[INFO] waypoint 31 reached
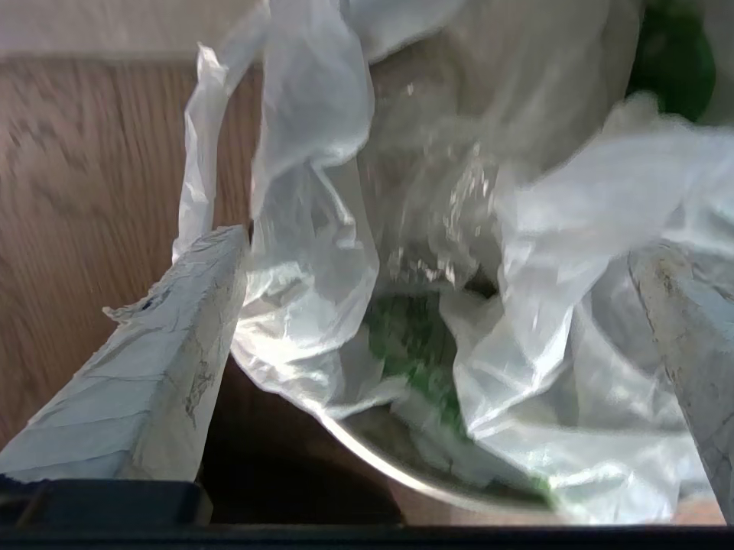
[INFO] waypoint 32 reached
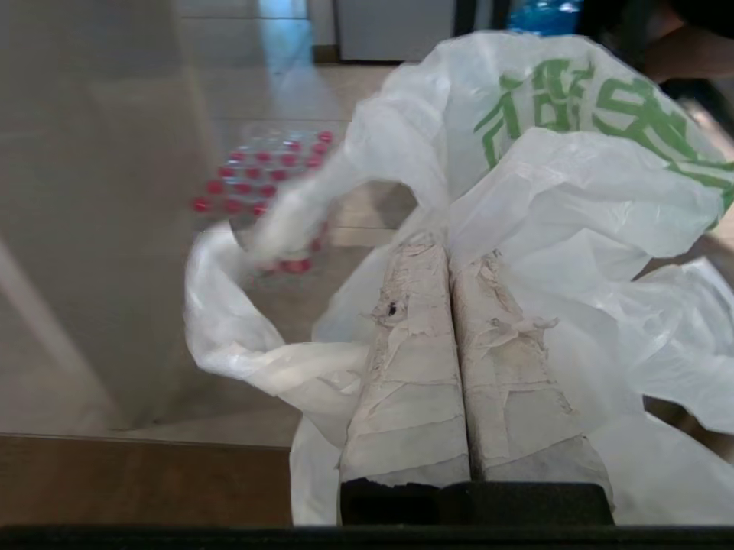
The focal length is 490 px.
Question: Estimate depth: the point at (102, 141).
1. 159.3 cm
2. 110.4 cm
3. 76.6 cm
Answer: 3

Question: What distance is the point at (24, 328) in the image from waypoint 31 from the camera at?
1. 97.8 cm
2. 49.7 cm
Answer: 2

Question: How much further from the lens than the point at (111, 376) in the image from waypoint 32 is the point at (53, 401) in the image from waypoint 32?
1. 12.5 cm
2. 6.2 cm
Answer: 1

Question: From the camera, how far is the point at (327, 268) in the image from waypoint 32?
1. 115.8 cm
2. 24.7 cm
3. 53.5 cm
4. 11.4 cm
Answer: 1

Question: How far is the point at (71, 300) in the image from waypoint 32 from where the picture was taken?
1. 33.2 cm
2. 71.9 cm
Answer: 2

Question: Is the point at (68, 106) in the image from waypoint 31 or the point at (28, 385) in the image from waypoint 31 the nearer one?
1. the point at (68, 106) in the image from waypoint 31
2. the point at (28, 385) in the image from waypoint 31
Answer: 1

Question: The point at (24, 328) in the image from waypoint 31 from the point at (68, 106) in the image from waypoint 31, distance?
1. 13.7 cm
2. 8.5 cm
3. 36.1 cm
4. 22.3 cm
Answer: 4

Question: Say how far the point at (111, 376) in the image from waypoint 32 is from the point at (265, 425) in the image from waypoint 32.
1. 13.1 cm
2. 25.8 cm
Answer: 2

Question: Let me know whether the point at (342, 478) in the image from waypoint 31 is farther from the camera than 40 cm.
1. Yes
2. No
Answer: 1

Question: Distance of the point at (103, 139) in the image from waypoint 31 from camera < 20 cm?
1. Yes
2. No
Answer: 2

